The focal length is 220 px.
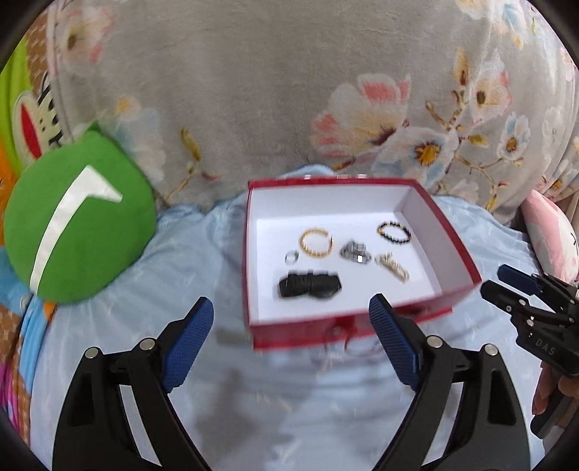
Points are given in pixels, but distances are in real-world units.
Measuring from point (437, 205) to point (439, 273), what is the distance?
0.402 ft

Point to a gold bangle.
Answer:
(315,243)

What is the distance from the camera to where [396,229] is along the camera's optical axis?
1.363 feet

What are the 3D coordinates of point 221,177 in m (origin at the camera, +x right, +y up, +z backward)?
(-0.133, 0.115, -0.412)

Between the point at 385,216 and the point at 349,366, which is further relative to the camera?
the point at 385,216

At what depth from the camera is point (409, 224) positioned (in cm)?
42.4

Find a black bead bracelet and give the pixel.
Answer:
(394,233)

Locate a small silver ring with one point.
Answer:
[291, 257]

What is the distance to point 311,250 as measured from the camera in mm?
382

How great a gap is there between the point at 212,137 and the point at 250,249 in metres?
0.204

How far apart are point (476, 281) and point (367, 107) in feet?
1.077

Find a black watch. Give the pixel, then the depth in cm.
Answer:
(309, 285), 30.8 cm

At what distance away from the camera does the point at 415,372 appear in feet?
0.193

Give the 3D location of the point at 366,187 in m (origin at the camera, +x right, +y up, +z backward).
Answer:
(0.144, 0.092, -0.396)

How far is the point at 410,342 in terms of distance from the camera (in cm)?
7.0

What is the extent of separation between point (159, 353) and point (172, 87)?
14.23 inches

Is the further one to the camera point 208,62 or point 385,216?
point 385,216

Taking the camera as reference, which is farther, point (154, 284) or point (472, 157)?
point (472, 157)

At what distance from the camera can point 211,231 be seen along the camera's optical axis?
38.5 cm

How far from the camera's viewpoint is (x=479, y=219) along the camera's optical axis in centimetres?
44.4

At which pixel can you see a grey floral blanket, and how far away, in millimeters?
[290, 91], 297 millimeters

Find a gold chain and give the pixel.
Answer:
(393, 266)

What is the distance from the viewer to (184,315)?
288 millimetres
